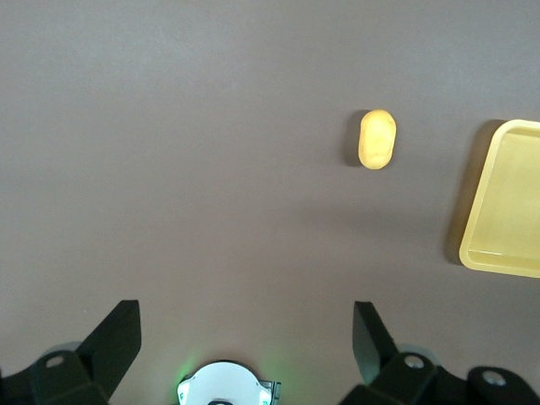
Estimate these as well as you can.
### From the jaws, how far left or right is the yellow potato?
17.0 centimetres right.

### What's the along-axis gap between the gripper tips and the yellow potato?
Approximately 38.6 centimetres.

